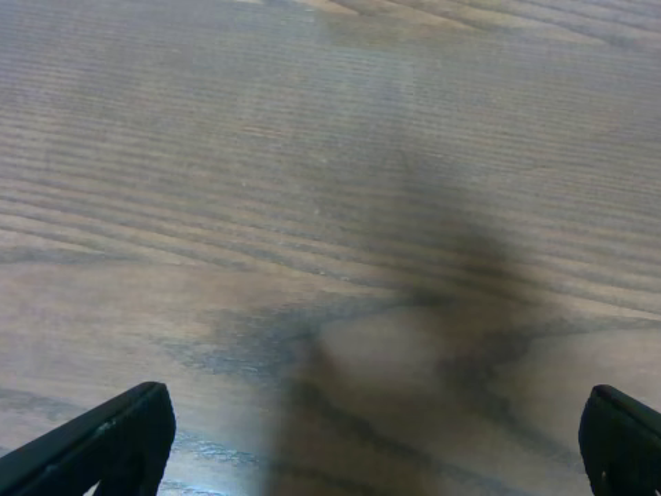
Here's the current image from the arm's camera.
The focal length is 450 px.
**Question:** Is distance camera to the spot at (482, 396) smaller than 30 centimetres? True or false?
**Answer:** True

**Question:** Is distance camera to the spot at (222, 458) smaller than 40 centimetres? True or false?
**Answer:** True

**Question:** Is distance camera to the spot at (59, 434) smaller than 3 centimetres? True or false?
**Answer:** False

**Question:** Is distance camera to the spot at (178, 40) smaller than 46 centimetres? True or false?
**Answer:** True

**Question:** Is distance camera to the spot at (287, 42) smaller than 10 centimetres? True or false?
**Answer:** False

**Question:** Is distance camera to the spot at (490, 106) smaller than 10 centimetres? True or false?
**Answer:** False

